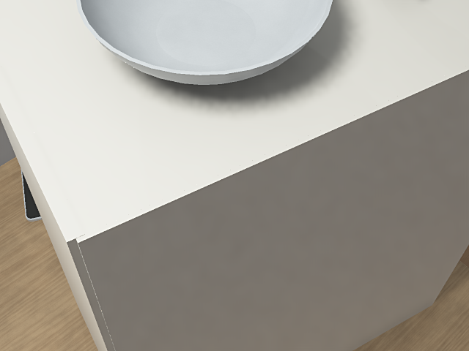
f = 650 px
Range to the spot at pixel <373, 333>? Looks like 96.1 centimetres.
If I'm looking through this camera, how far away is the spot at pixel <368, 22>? 53.0 centimetres from the camera.
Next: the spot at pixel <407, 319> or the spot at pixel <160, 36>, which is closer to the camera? Should be the spot at pixel <160, 36>.
